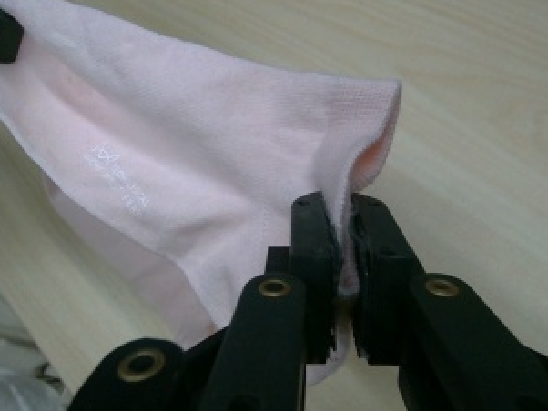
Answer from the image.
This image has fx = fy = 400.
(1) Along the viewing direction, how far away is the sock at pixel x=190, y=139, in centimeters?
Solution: 11.9 cm
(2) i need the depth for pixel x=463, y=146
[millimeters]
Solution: 199 mm
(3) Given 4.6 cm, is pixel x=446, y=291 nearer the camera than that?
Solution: no
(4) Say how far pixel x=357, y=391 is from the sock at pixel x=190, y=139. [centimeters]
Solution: 12.7 cm
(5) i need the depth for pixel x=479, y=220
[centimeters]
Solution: 18.3 cm
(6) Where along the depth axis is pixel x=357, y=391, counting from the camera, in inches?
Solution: 6.6 in
